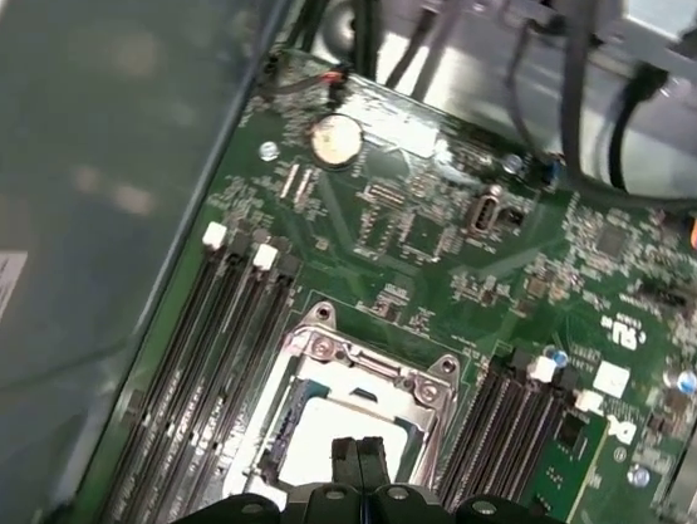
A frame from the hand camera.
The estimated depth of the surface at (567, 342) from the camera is 0.213 m.
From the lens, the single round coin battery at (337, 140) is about 0.200 m away.
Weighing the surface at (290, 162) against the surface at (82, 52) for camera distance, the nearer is the surface at (82, 52).
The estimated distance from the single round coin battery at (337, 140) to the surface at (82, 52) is 0.119 m.
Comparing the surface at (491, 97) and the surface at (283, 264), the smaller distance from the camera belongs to the surface at (283, 264).
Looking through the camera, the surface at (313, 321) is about 0.204 m away.
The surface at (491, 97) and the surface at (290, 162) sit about 0.096 m from each other.
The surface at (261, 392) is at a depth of 0.202 m.
